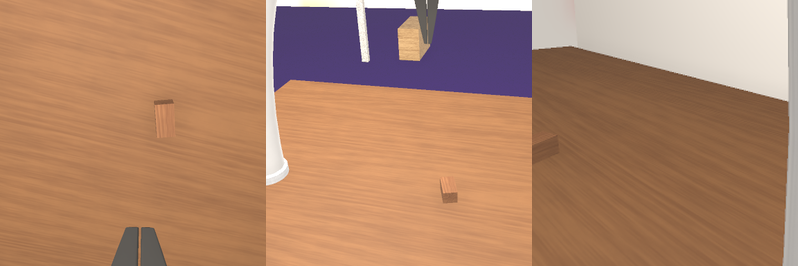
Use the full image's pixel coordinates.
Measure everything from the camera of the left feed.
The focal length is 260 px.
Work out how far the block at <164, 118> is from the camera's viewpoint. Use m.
0.382 m.
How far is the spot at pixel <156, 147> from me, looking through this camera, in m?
0.427 m.
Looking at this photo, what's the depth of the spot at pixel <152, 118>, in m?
0.409 m.
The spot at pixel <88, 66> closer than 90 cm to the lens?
Yes.
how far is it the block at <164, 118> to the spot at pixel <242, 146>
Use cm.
14.3 cm.
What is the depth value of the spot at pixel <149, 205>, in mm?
468 mm.
